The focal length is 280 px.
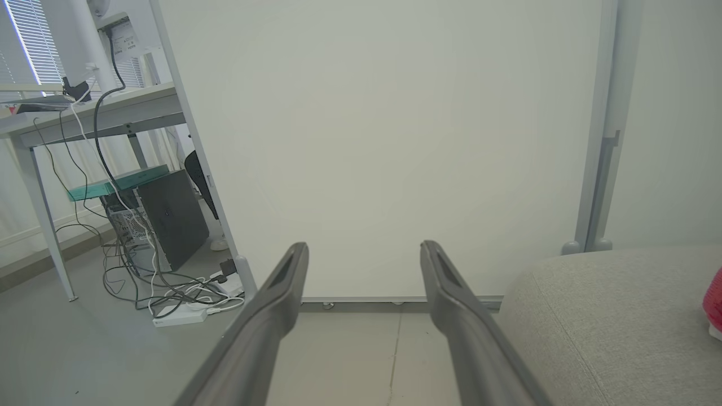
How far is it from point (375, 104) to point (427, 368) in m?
0.624

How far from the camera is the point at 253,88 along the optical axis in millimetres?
666

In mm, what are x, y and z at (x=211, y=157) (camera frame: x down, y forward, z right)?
(-122, 759, -405)

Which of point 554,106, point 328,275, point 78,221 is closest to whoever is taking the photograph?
point 554,106

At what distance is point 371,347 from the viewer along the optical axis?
0.730m

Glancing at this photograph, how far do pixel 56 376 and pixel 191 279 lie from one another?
53.4cm

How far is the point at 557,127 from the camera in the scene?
59.3 centimetres

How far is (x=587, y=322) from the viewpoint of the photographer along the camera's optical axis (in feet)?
1.002

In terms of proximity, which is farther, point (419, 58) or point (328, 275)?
point (328, 275)

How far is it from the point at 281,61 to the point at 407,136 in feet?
1.107

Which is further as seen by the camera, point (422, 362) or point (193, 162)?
point (193, 162)

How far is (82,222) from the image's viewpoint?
69.73 inches

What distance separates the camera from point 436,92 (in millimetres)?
609

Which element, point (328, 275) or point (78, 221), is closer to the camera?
point (328, 275)

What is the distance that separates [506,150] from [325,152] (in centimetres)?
42.6

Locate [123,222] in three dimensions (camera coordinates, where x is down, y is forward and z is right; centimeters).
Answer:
(9.1, 121.7, -105.4)

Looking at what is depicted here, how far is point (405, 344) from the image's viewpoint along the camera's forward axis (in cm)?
72.0

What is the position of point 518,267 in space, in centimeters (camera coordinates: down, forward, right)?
(17.1, 72.0, 41.5)

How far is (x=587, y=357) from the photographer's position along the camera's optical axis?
274 millimetres

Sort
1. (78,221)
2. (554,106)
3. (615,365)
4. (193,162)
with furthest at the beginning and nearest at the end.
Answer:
(78,221)
(193,162)
(554,106)
(615,365)

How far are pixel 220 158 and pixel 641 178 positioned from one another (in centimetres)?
102.5

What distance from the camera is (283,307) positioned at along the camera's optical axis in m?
0.081

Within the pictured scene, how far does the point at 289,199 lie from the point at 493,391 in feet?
2.446
